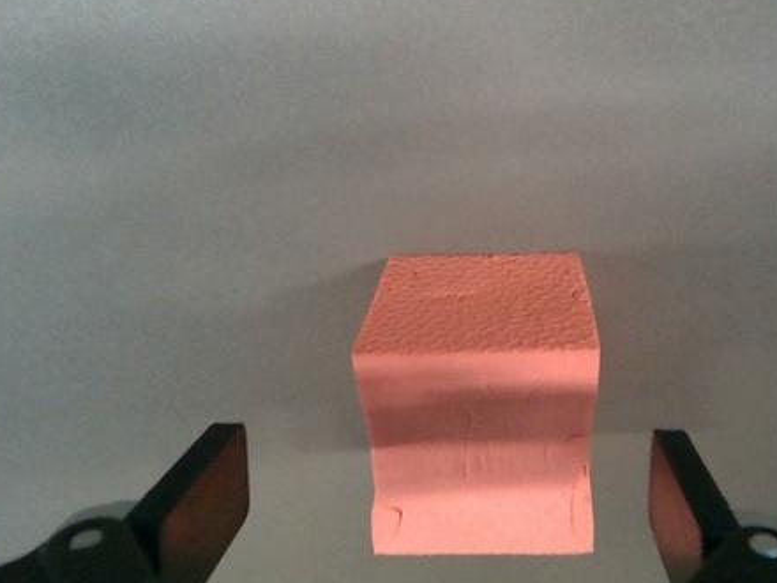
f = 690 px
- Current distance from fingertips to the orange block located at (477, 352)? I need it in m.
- Close to 0.031 m.
